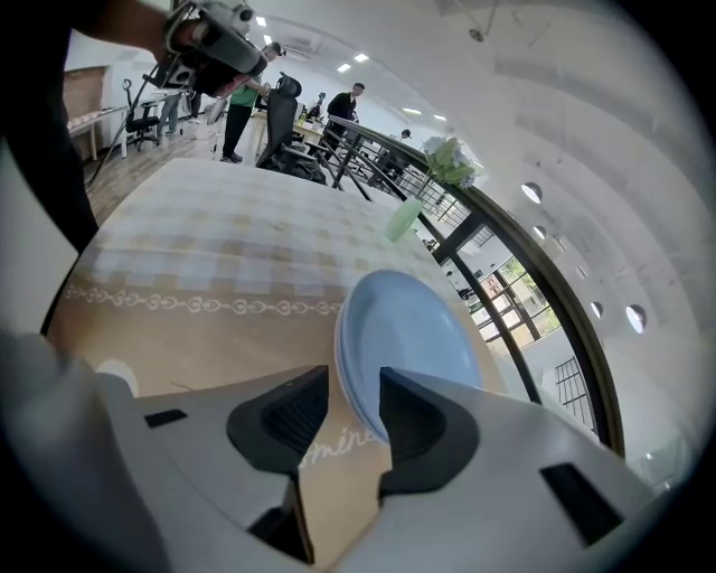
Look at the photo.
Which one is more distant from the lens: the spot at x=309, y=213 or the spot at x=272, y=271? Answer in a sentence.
Given the spot at x=309, y=213 and the spot at x=272, y=271, the farther one from the lens is the spot at x=309, y=213.
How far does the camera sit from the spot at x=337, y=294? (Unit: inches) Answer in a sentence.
The range from the camera to the spot at x=337, y=294 is 9.7 inches.
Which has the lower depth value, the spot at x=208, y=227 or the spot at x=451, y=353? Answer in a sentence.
Weighing the spot at x=208, y=227 against the spot at x=451, y=353 for camera distance, the nearer is the spot at x=208, y=227.
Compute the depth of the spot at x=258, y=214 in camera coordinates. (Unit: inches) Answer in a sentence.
The spot at x=258, y=214 appears at a camera distance of 10.6 inches.
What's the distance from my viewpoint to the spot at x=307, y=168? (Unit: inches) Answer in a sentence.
The spot at x=307, y=168 is at a depth of 45.3 inches.
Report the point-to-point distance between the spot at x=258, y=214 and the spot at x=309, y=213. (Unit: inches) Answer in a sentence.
Going straight from the spot at x=258, y=214 to the spot at x=309, y=213 covers 4.3 inches.
